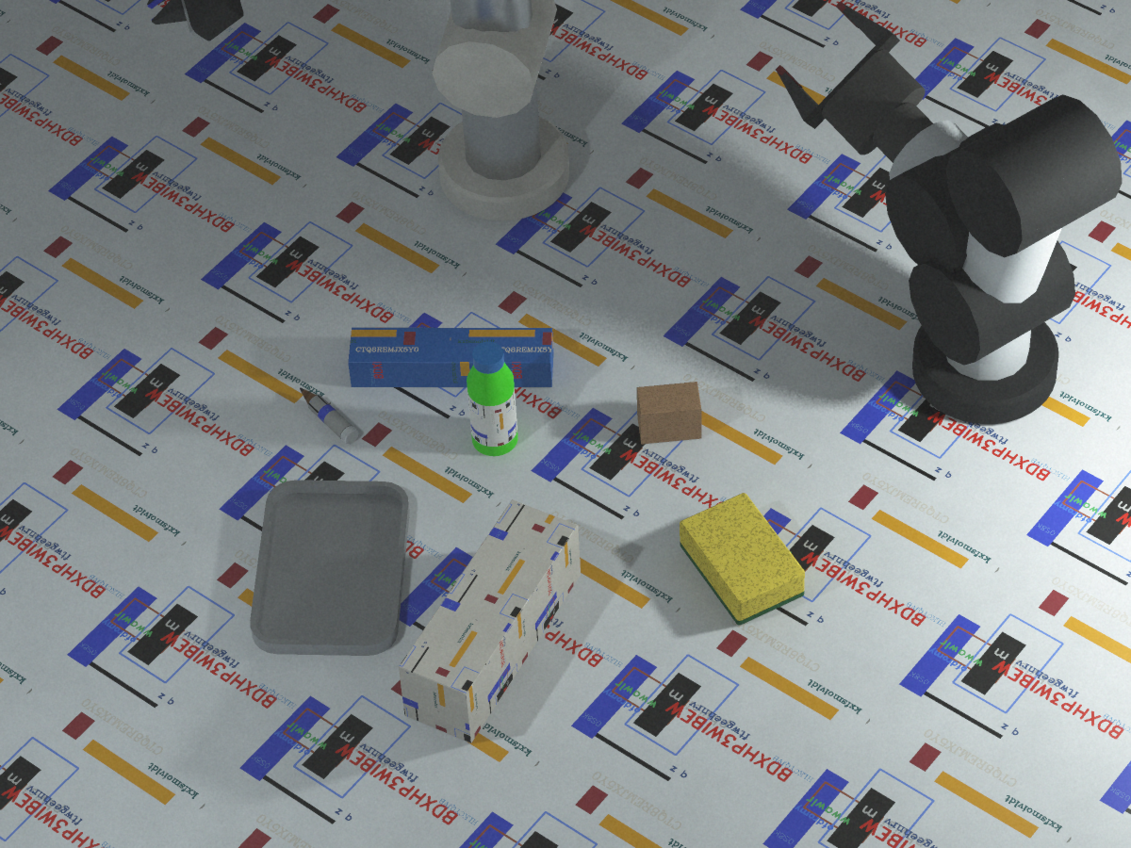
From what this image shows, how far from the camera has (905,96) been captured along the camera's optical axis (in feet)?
10.784

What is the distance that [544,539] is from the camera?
3.164 metres

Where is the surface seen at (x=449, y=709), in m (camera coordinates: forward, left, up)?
(3.088, 0.106, -0.262)

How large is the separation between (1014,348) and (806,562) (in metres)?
0.300

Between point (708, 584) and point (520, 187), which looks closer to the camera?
point (708, 584)

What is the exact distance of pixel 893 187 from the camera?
3.242 metres

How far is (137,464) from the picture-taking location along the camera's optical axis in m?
3.342

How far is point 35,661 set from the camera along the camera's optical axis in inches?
125.64

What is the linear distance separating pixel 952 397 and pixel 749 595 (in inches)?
12.56

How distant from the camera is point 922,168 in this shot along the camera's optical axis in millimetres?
3220

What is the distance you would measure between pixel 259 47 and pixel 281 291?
36.6 centimetres

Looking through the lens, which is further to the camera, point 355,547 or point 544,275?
point 544,275

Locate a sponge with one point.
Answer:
(742, 559)

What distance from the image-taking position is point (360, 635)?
3193mm

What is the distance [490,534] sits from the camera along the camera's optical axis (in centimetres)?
316.9

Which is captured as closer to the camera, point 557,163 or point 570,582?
point 570,582

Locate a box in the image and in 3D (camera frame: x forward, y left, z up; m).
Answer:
(669, 413), at (3.301, -0.102, 0.011)

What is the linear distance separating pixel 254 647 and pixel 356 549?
146 millimetres

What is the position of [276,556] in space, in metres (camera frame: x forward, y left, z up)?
(3.258, 0.279, -0.128)
